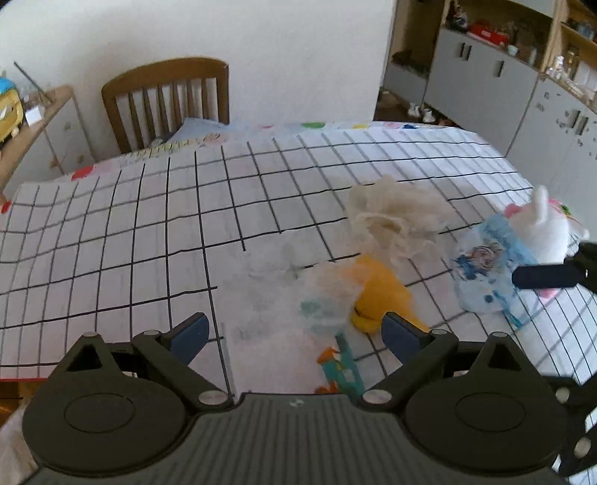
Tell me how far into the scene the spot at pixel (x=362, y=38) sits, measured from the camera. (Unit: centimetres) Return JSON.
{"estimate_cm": 90.8}
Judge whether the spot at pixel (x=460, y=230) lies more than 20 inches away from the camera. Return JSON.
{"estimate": false}
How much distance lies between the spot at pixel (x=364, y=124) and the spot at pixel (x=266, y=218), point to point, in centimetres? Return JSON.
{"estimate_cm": 28.5}
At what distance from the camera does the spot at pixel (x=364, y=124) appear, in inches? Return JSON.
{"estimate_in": 17.5}
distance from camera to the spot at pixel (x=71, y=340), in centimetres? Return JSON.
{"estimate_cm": 18.4}
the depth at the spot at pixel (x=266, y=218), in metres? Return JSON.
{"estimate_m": 0.290}
